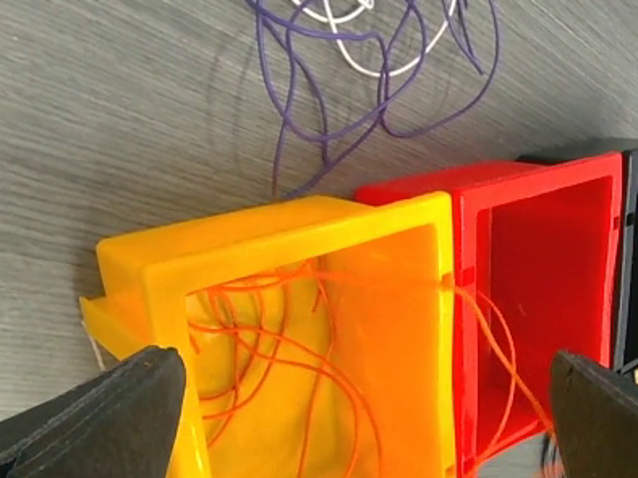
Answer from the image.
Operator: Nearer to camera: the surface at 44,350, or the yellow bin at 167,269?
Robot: the yellow bin at 167,269
